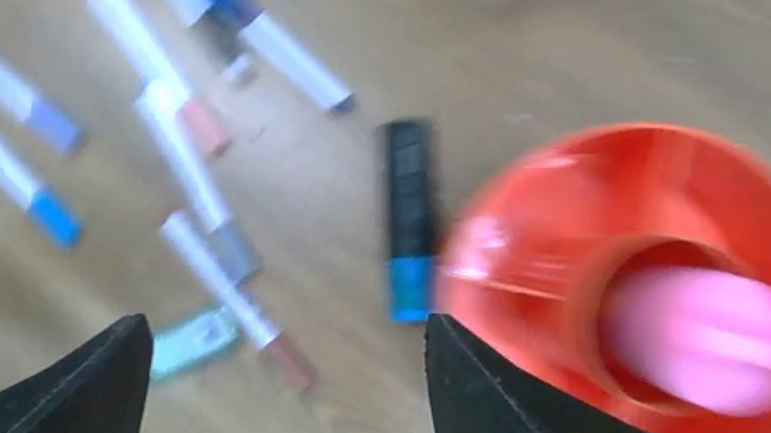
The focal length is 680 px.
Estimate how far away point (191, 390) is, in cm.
37.2
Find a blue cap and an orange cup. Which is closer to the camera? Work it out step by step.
Blue cap: at (49, 210), depth: about 37.8 cm
Orange cup: at (614, 201), depth: about 29.4 cm
Comparison: 29.4 < 37.8
Closer: orange cup
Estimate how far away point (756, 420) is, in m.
0.27
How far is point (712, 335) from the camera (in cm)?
19.7
